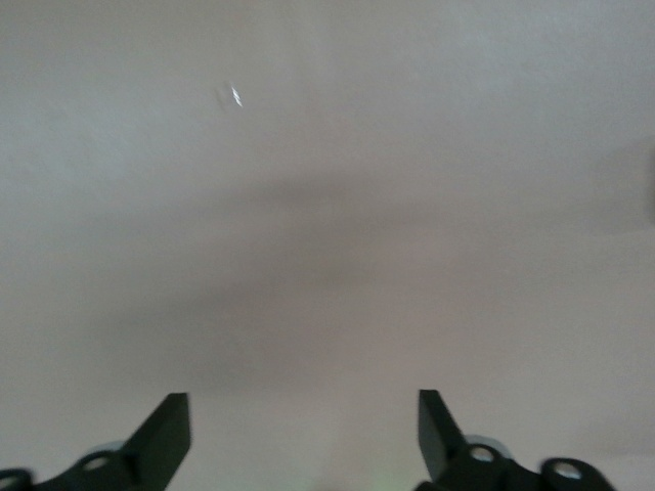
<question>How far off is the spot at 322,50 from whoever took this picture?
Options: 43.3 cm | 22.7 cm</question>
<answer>43.3 cm</answer>
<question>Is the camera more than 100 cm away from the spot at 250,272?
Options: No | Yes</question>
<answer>No</answer>
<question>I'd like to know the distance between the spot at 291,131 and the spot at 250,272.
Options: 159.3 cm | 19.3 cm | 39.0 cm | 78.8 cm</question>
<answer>19.3 cm</answer>
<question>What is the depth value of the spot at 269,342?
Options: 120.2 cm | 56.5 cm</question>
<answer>56.5 cm</answer>
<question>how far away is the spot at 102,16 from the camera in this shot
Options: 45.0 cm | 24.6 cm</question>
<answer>45.0 cm</answer>
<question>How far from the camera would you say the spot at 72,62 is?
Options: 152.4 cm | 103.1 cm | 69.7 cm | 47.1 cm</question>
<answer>47.1 cm</answer>
